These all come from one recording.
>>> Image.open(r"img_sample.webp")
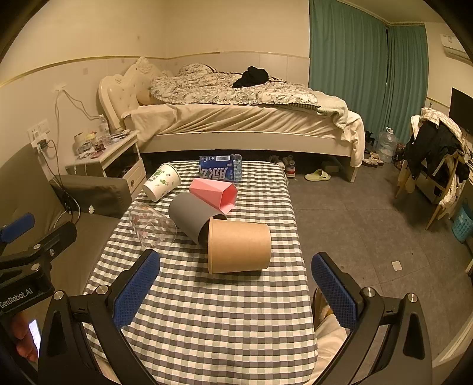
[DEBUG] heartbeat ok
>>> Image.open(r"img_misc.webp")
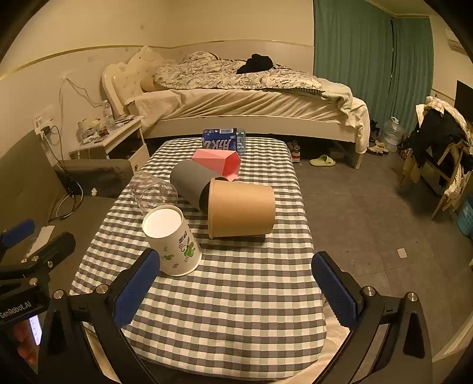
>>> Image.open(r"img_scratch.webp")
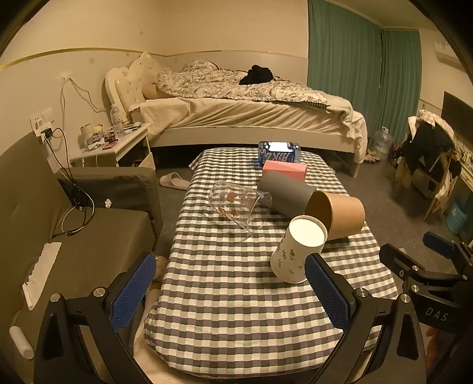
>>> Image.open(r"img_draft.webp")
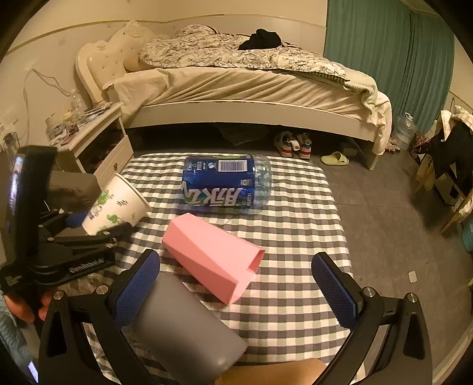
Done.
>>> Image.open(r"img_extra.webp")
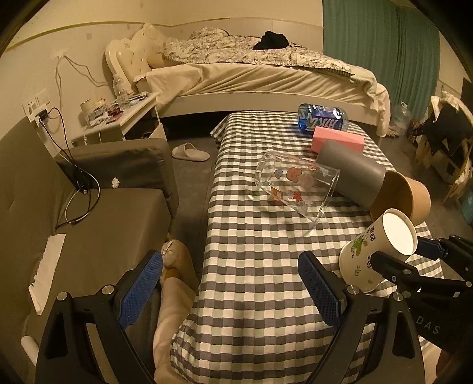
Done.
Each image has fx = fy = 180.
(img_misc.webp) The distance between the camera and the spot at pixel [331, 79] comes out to 212 centimeters.
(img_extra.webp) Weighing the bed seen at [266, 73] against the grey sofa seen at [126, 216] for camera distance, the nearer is the grey sofa.
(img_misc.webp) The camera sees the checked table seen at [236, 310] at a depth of 20 centimeters.
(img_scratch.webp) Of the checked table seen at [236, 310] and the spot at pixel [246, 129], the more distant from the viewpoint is the spot at pixel [246, 129].
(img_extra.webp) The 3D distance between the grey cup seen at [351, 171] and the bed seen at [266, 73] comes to 108 centimeters.
